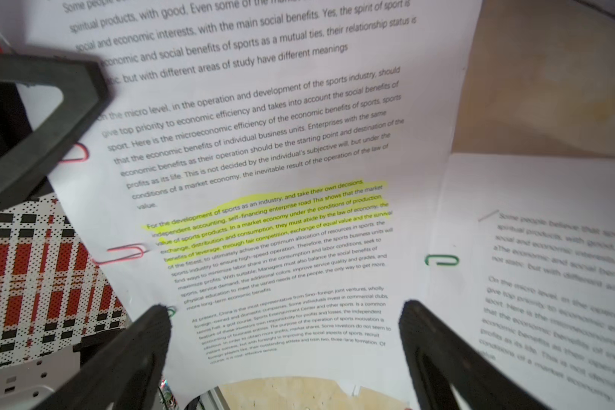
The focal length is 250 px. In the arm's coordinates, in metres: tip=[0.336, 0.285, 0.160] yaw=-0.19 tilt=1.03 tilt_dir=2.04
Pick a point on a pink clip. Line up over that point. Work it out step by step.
Pink clip: pixel (82, 159)
Spot straight below the gripper: (419, 292)
Error right in the image ≈ -0.071 m
Error up in the image ≈ 0.063 m
Image right, in the arm's axes = (cos(yaw), sin(yaw)) = (cos(-0.19), sin(-0.19)) = (0.982, -0.189)
Image up, in the arm's axes = (-sin(yaw), cos(yaw)) = (0.189, 0.982)
Move = error right × image right + error up × image up = -0.071 × (0.982, -0.189) + 0.063 × (0.189, 0.982) = (-0.058, 0.075) m
Goal = tip + move = (0.336, 0.285) + (-0.058, 0.075) = (0.278, 0.360) m
Length of the move = √((-0.058)² + 0.075²) = 0.095 m
Lined up to begin with (within 0.02 m)? 0.095 ≥ 0.02, so no
